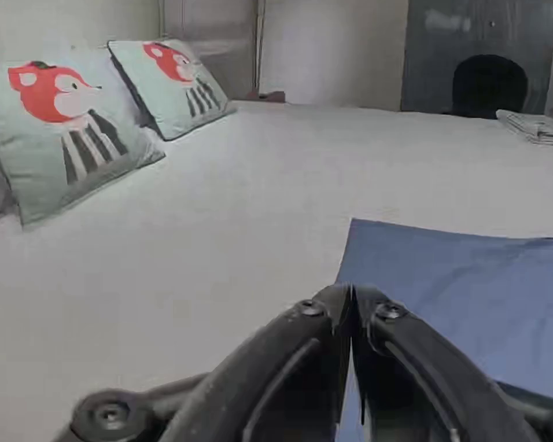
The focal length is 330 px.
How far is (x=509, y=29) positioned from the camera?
196.5 cm

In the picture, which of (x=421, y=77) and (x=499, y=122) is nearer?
(x=499, y=122)

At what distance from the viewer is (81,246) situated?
523 millimetres

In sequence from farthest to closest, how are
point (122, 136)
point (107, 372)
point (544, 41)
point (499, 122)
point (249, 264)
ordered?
point (544, 41) → point (499, 122) → point (122, 136) → point (249, 264) → point (107, 372)

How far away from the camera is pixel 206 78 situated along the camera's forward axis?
117.5 centimetres

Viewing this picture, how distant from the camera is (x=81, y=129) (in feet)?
2.163

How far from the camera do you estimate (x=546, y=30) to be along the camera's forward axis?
1829 millimetres

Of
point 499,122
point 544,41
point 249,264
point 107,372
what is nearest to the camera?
point 107,372

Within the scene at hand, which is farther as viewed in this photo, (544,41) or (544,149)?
(544,41)

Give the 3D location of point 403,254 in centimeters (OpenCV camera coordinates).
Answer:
(18.6, 5.5, 46.7)

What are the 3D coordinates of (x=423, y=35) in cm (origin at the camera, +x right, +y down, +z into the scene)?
(119.6, -156.1, 225.6)

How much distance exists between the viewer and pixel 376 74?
2545 mm

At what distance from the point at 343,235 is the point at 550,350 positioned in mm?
350

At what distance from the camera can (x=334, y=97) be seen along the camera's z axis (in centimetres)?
275.5

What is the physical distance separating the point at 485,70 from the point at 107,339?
2.195 m

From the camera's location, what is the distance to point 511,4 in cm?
184.2

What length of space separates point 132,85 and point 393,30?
2.298 meters

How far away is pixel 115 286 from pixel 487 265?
535mm

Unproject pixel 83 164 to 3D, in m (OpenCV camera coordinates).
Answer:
(-0.424, -0.097, 0.645)

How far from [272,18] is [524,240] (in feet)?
9.313

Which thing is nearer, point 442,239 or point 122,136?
point 442,239

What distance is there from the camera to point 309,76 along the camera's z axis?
8.937 feet

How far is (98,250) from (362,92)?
2.665 m
